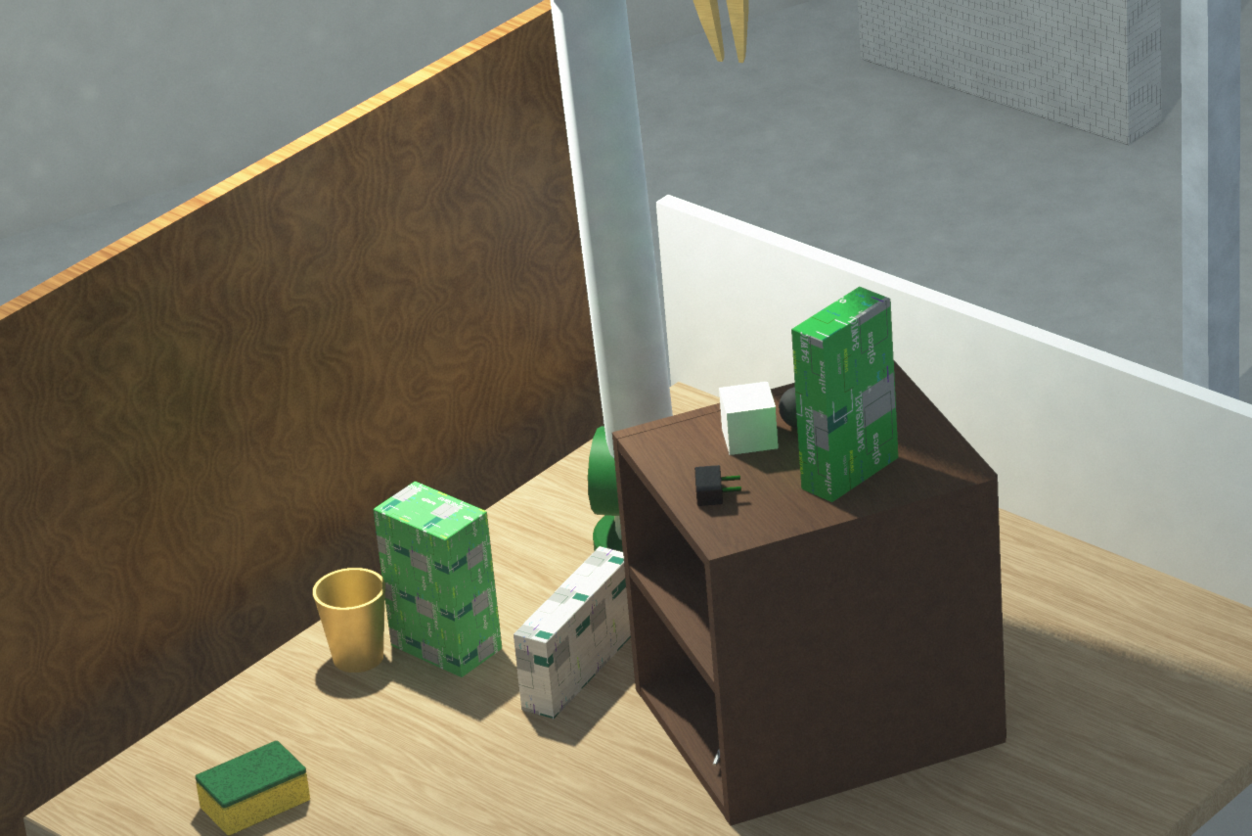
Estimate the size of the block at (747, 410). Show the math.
True size ~ 6.3 cm
Opposite edges: (744, 385), (753, 451)
Size in the image = sqrt((753 - 744)**2 + (451 - 385)**2) = 67 px
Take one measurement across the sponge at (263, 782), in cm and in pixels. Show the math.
True size ~ 10.5 cm
Opposite edges: (203, 809), (303, 765)
Size in the image = sqrt((303 - 203)**2 + (809 - 765)**2) = 109 px
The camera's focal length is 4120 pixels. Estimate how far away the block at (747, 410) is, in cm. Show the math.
Distance from the camera = focal length * true size / size in the image = 4120 * 6.3 / 67 = 387.4 cm
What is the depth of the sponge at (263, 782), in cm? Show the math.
Distance from the camera = focal length * true size / size in the image = 4120 * 10.5 / 109 = 396.9 cm
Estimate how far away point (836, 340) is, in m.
3.735
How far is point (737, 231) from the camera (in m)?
4.417
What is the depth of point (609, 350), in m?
4.119
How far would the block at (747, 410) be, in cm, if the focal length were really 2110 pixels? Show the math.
Distance from the camera = focal length * true size / size in the image = 2110 * 6.3 / 67 = 198.4 cm
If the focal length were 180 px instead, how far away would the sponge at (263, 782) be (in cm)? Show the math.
Distance from the camera = focal length * true size / size in the image = 180 * 10.5 / 109 = 17.3 cm
